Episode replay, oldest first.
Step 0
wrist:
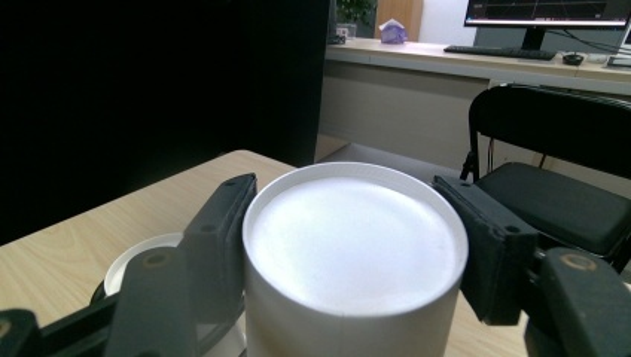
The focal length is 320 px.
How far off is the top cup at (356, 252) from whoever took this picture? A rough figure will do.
Maybe 8 cm.
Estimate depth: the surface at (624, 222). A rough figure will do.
85 cm from the camera.
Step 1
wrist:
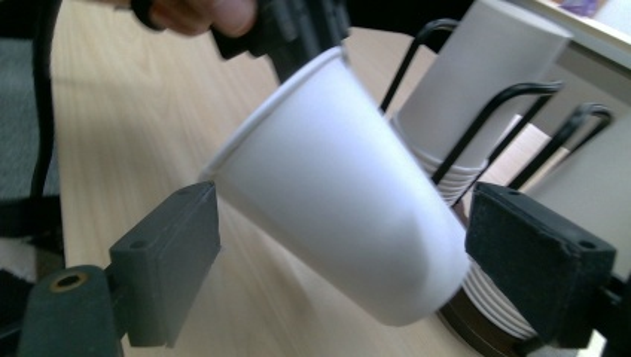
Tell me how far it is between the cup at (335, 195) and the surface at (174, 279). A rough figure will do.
I'd say 5 cm.
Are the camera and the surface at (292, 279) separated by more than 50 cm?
No
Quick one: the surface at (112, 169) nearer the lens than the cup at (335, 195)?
No
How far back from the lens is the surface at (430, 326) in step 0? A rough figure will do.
7 cm or so.
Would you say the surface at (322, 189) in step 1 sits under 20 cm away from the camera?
Yes
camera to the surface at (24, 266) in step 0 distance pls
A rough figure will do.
Around 37 cm.
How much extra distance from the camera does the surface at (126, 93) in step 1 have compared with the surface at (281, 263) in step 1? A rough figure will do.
By about 7 cm.
